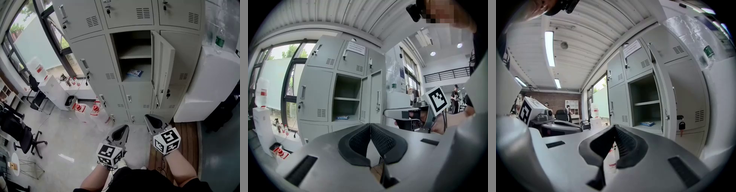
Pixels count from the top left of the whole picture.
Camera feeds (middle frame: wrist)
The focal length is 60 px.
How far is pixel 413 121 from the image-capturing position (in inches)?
5.42

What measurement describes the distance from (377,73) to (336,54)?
436 mm

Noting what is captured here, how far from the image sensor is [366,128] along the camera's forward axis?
0.095 meters

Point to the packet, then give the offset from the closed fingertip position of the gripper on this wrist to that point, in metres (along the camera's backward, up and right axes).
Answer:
[343, 117], offset (-0.403, -0.159, -0.263)

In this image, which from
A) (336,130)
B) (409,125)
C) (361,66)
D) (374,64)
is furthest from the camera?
(374,64)

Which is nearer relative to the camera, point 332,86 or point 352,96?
point 332,86

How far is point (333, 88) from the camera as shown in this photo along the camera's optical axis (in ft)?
1.369

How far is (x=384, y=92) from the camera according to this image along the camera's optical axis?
35.5 centimetres

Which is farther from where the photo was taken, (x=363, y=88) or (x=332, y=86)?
(x=363, y=88)

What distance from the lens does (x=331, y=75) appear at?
41.1 cm

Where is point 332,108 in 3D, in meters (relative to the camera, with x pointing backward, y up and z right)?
(-0.410, -0.105, -0.300)

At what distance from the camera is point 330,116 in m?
0.391

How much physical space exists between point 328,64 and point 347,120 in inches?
21.06

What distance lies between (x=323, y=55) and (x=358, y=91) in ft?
1.721

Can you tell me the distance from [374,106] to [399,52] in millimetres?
3037

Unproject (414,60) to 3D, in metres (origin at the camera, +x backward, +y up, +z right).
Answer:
(-3.907, 3.349, 4.332)

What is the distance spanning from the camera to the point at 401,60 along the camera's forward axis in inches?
79.57

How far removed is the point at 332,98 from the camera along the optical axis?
0.409 meters
